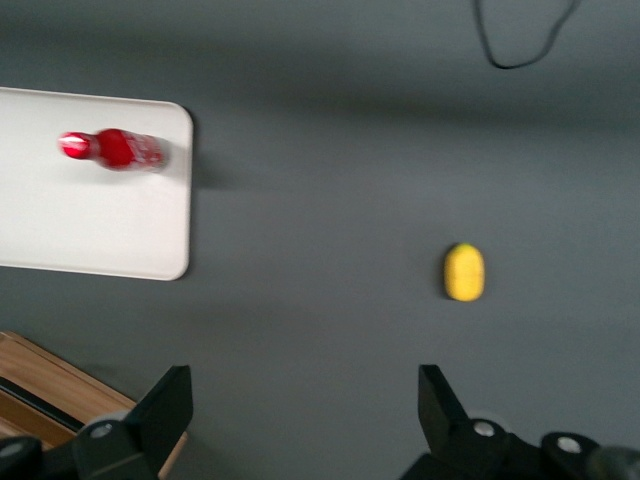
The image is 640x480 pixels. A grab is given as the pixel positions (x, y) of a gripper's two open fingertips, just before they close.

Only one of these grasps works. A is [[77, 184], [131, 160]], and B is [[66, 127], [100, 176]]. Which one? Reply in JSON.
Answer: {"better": "B", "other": "misses"}

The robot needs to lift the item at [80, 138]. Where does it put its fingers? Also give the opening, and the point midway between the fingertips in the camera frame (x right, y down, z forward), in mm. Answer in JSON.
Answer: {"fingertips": [[82, 128], [99, 167]], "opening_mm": 47, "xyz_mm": [-265, -105, 433]}

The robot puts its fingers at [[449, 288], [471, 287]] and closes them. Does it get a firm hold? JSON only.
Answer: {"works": false, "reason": "too_narrow"}

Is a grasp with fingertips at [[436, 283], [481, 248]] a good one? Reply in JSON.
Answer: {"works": true}

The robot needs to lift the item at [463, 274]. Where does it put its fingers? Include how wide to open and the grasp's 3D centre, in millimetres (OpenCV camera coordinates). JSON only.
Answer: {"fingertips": [[435, 261], [486, 281]], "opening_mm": 85, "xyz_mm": [206, 47, 583]}

